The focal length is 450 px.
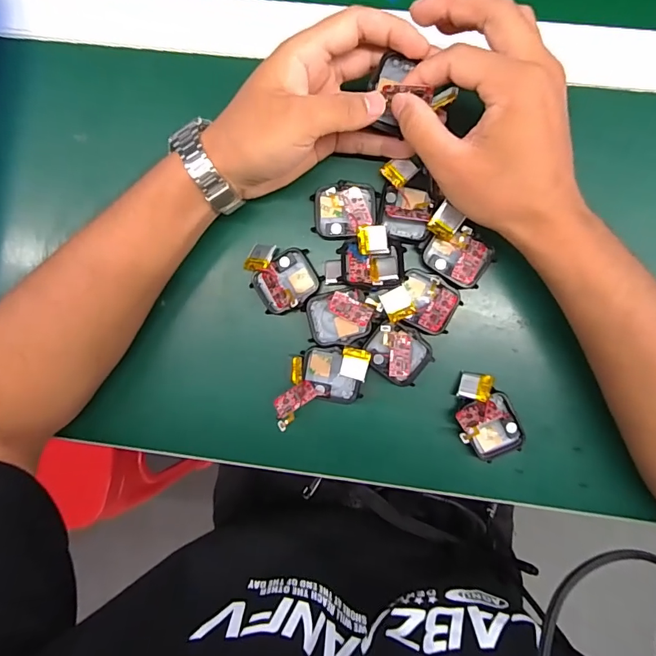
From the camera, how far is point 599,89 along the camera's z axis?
0.312 m

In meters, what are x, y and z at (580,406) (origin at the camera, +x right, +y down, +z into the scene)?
(0.179, 0.055, 0.316)

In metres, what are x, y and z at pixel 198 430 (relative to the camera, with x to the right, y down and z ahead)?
(-0.095, 0.075, 0.328)

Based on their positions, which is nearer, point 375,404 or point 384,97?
point 384,97

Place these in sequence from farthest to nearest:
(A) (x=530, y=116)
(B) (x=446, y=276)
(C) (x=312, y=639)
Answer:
(B) (x=446, y=276), (C) (x=312, y=639), (A) (x=530, y=116)

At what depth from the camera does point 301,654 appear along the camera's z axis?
0.252 meters

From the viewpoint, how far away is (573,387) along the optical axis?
317mm

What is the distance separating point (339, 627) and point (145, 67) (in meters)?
0.413

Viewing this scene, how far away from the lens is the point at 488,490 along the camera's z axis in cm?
32.5

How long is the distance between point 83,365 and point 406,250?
23.2 centimetres

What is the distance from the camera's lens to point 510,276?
313mm

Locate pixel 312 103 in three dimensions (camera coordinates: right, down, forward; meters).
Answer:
(-0.009, -0.124, 0.245)

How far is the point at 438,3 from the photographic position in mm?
250

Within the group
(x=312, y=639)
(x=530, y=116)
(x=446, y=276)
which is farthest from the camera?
(x=446, y=276)

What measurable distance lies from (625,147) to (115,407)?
0.415m

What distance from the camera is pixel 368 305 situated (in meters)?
0.314

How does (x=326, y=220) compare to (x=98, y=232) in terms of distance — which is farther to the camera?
(x=326, y=220)

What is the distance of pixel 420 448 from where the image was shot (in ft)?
1.075

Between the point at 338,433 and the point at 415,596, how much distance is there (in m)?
0.120

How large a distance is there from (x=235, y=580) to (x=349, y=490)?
0.134 m

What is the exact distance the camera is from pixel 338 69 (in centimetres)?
27.5

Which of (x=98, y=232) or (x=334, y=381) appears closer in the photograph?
(x=98, y=232)

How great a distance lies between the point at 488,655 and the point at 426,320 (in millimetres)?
201
